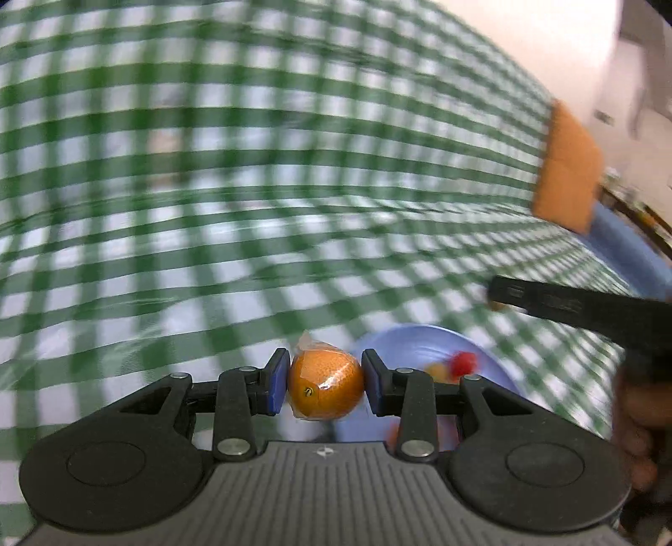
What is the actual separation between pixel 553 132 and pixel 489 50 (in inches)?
17.16

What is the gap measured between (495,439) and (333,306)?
0.832ft

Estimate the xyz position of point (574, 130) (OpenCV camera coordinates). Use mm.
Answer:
(861, -519, 735)

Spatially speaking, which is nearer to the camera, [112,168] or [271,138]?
[112,168]

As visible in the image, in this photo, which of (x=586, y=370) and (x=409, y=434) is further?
(x=586, y=370)

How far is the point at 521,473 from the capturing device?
1.75 inches

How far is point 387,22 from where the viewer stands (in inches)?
14.64

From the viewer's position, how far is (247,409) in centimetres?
7.5

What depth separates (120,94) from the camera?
0.826 feet

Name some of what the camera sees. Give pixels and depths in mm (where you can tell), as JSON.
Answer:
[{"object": "red fruit", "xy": [462, 362], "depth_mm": 268}, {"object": "yellow fruit", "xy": [437, 370]}, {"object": "pale blue plate", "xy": [412, 340], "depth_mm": 284}]

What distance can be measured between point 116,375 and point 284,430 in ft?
0.442

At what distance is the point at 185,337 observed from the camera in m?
0.234

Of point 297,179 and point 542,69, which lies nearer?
point 297,179

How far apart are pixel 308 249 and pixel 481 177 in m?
0.532

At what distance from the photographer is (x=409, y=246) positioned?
44.0 centimetres

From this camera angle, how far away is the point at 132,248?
28.5cm

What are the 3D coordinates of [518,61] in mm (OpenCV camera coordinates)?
(517, -592, 572)

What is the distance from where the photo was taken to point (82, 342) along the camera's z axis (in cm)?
19.2
